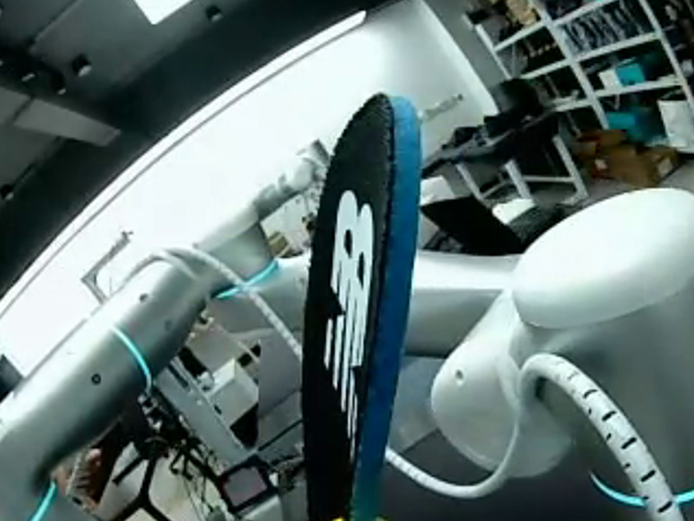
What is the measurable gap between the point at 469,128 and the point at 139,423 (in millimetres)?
4083

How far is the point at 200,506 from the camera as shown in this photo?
2547mm

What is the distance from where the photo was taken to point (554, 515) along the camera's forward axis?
506 mm

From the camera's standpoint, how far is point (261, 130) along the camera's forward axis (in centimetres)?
458.9

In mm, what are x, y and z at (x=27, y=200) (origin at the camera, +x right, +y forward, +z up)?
(-3575, 4285, 868)

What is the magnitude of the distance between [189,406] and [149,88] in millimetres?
3752

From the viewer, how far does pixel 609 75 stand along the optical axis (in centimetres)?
320.5

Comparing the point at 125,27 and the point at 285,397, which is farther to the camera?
the point at 125,27

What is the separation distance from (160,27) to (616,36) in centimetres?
388.1

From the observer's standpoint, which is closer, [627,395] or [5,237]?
[627,395]

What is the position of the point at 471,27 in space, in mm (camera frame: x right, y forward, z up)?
(1338, 4599, 2691)

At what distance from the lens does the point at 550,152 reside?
372.3 centimetres

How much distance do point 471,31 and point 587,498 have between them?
5152 mm

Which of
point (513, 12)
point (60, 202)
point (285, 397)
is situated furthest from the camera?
point (60, 202)

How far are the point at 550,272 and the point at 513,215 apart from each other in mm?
1582

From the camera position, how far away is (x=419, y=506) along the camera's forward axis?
68.3 centimetres

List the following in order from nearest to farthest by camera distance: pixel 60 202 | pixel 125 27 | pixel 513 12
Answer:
1. pixel 125 27
2. pixel 513 12
3. pixel 60 202

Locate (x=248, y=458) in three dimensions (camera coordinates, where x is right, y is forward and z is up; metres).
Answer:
(-0.445, 1.865, -0.860)

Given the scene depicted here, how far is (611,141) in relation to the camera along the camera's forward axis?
3.300 meters

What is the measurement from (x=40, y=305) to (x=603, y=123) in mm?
6097

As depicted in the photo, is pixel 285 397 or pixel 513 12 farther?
pixel 513 12

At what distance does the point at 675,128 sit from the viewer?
109.47 inches

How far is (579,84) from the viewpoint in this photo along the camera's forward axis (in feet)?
12.965
